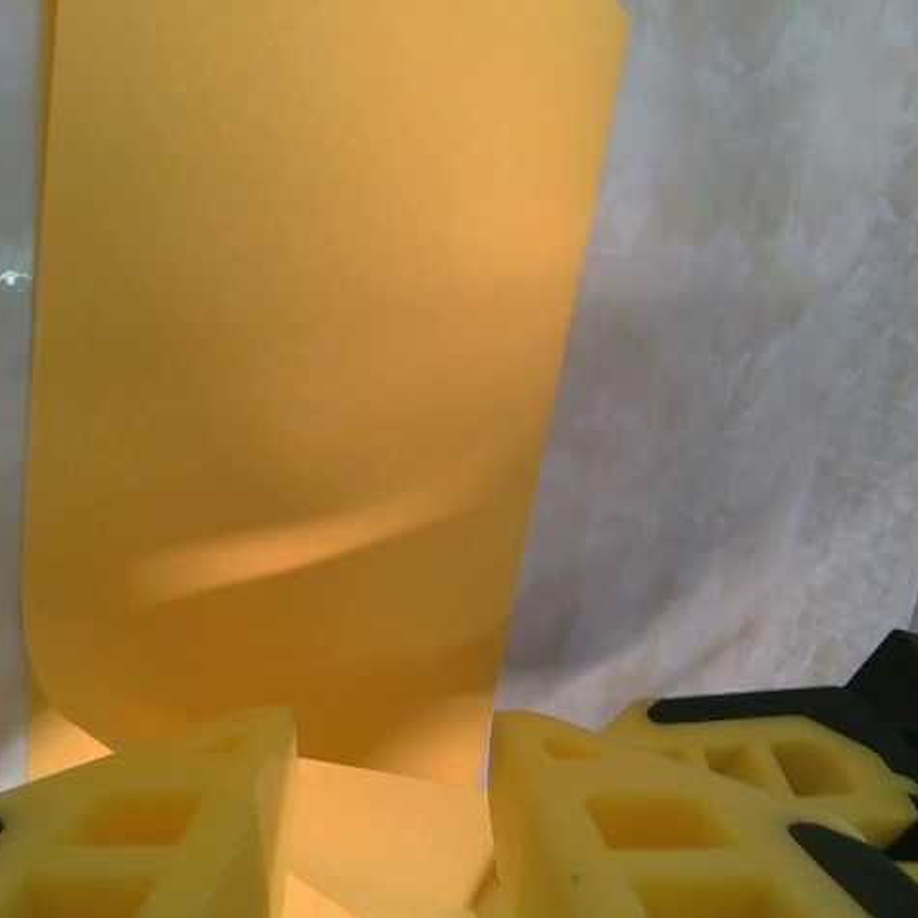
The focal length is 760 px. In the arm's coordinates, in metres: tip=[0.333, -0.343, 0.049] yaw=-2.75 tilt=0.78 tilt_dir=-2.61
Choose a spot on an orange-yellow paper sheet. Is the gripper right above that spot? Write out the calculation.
Orange-yellow paper sheet: at (314, 225)
Going straight down, the gripper lands at: (252, 642)
Gap right in the image ≈ 0.014 m
Gap up in the image ≈ 0.059 m
Image right, in the arm's axes = (cos(yaw), sin(yaw)) = (cos(-2.75), sin(-2.75)) = (-0.924, -0.382)
Image up, in the arm's axes = (-sin(yaw), cos(yaw)) = (0.382, -0.924)
Move = gap right × image right + gap up × image up = 0.014 × (-0.924, -0.382) + 0.059 × (0.382, -0.924) = (0.010, -0.060) m
Goal = tip + move = (0.333, -0.343) + (0.010, -0.060) = (0.343, -0.403) m
Length of the move = √(0.010² + (-0.060)²) = 0.061 m
Lined up (within 0.02 m)? 0.061 ≥ 0.02, so no
